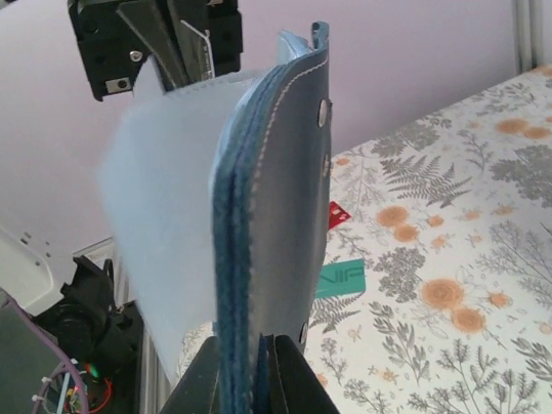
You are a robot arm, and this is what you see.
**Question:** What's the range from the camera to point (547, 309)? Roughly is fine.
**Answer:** Approx. 0.43 meters.

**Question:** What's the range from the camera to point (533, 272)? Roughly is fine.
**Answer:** Approx. 0.47 meters.

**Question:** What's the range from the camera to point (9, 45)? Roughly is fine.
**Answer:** Approx. 0.61 meters.

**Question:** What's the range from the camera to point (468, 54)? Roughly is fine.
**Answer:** Approx. 0.77 meters.

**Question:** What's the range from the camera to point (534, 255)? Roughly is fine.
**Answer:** Approx. 0.48 meters.

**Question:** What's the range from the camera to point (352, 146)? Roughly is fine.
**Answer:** Approx. 0.82 meters.

